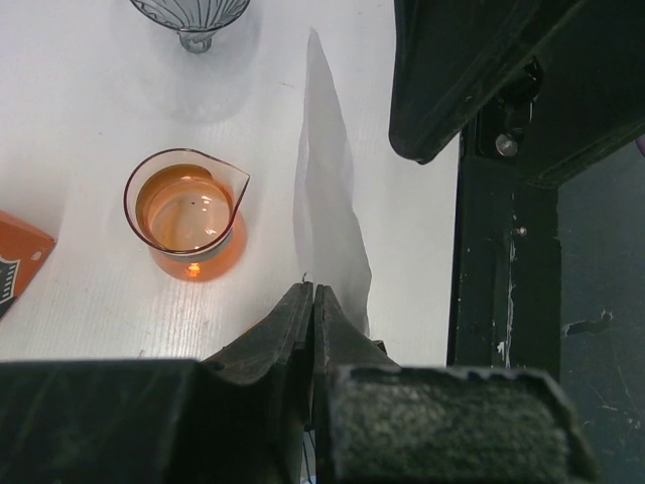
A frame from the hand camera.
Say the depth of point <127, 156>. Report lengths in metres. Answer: 0.376 m from the camera.
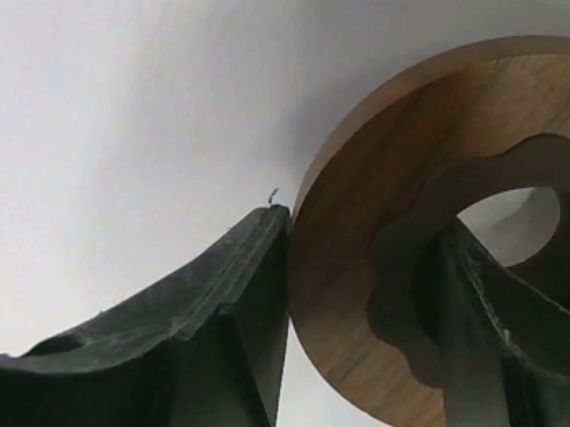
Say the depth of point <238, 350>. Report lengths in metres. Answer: 0.097 m from the camera.
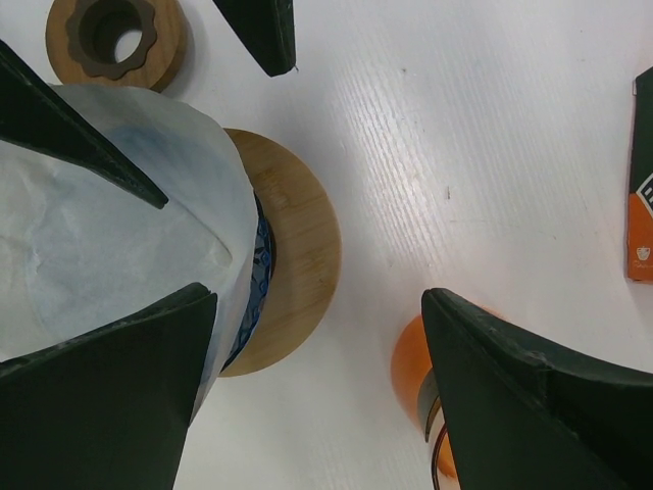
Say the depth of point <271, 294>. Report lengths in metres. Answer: 0.188 m from the camera.
